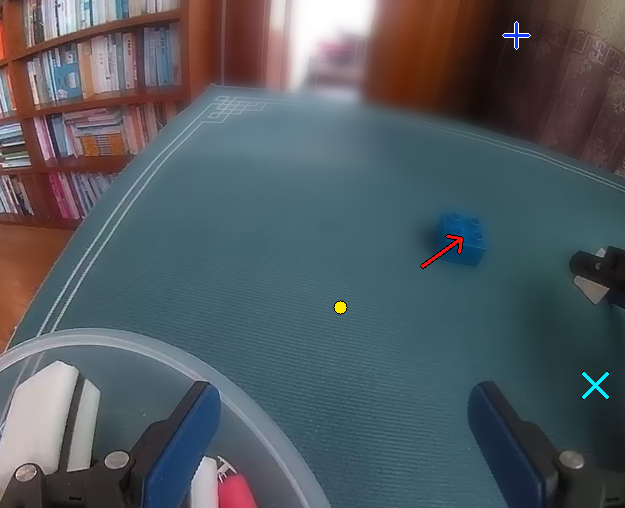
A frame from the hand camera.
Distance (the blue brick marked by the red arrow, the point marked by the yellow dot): 0.099 metres
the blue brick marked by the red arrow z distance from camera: 0.231 metres
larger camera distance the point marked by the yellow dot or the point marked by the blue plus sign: the point marked by the blue plus sign
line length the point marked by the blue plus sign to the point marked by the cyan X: 0.836 metres
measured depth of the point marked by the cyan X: 0.171 metres
